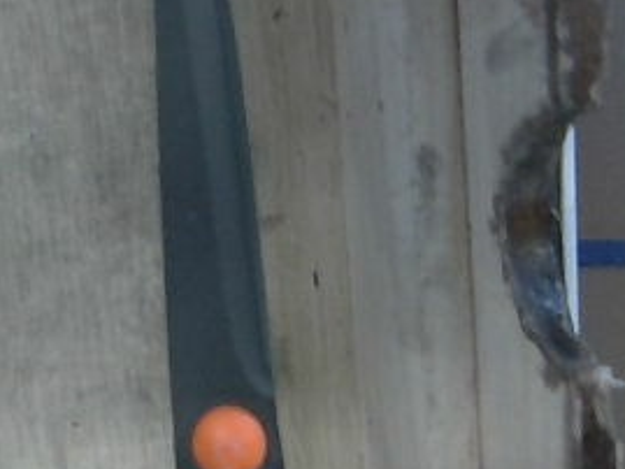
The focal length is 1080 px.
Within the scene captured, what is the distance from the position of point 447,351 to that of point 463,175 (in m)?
0.033

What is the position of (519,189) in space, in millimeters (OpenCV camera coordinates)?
(33, -7, 182)

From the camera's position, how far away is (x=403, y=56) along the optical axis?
0.196m

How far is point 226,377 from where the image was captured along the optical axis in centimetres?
14.9

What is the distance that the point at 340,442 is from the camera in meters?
0.237

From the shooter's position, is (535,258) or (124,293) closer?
(535,258)

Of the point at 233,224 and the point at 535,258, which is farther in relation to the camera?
the point at 535,258

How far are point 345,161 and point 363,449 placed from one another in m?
0.063

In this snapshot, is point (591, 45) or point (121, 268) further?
point (121, 268)

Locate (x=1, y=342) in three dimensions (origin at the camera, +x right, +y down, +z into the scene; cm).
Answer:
(-6.2, 2.2, 21.1)

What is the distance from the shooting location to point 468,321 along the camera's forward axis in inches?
7.87

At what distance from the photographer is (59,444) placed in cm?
21.7

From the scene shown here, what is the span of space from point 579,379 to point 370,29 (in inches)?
2.95

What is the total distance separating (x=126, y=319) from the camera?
0.219 m

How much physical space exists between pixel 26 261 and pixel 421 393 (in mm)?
81

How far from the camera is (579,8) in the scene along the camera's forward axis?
0.542 ft

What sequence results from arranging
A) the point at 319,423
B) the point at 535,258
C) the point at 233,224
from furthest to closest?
the point at 319,423 > the point at 535,258 > the point at 233,224

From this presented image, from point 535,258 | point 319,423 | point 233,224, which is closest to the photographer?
point 233,224

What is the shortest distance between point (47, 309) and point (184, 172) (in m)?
0.079

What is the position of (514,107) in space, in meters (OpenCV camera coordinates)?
(0.031, -0.020, 0.176)

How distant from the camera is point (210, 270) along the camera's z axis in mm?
147

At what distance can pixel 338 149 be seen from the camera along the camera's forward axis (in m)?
0.229

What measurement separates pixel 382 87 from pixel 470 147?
24 mm
